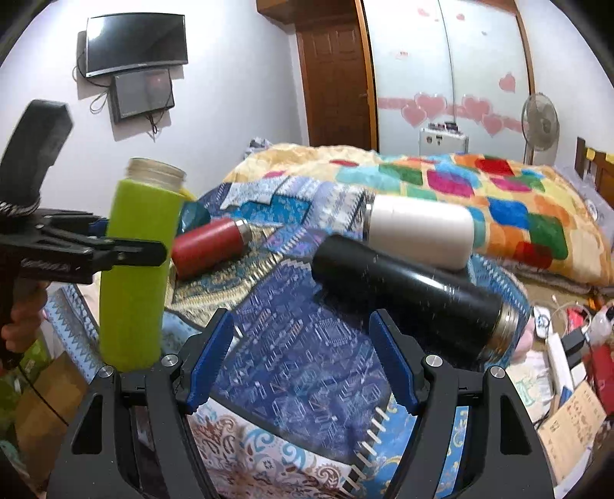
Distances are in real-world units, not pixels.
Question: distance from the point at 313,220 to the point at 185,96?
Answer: ~1396 mm

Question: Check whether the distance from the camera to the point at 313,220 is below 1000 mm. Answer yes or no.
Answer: Yes.

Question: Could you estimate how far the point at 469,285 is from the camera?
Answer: Looks like 158 mm.

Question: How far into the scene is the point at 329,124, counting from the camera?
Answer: That's 2489 mm.

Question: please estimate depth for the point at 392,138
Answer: Roughly 1785 mm from the viewpoint.

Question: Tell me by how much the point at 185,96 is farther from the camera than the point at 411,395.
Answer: Looks like 1125 mm.

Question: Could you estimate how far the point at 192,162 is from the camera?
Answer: I'd say 1407 mm.

